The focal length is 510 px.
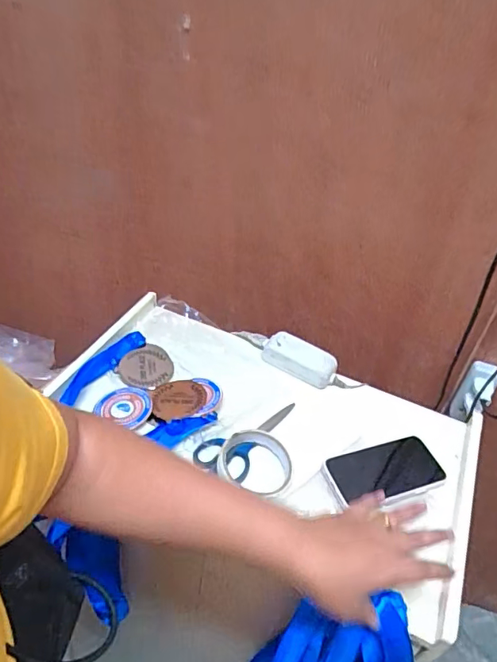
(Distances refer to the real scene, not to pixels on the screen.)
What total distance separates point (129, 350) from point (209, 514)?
38.2cm

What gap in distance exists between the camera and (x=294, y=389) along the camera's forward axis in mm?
711

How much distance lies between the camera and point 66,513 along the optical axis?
1.247 feet

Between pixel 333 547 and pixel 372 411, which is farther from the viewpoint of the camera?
pixel 372 411

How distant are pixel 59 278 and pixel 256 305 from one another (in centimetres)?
47.6

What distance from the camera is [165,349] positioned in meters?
0.742

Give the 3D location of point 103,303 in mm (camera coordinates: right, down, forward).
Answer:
(-341, -64, 1191)

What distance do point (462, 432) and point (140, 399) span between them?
0.433 metres

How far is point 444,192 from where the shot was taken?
74.8 cm

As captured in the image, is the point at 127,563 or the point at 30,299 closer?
the point at 127,563

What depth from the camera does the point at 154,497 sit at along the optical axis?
38.1 centimetres

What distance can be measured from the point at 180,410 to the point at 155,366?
0.315 ft

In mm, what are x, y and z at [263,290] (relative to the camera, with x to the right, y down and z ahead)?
(29, -78, 987)

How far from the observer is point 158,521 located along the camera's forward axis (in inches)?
15.08

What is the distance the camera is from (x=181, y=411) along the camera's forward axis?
643mm

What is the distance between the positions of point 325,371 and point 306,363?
30 mm

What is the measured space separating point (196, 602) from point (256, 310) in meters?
0.516

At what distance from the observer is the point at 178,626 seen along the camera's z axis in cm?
78.9

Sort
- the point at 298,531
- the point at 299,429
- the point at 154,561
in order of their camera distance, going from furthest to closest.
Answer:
the point at 154,561, the point at 299,429, the point at 298,531

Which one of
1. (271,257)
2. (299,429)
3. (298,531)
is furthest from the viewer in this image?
(271,257)

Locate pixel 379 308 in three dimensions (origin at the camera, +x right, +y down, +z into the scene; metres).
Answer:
(0.223, -0.038, 0.858)

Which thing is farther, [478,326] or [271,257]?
[271,257]

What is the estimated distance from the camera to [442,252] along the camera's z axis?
0.774 meters
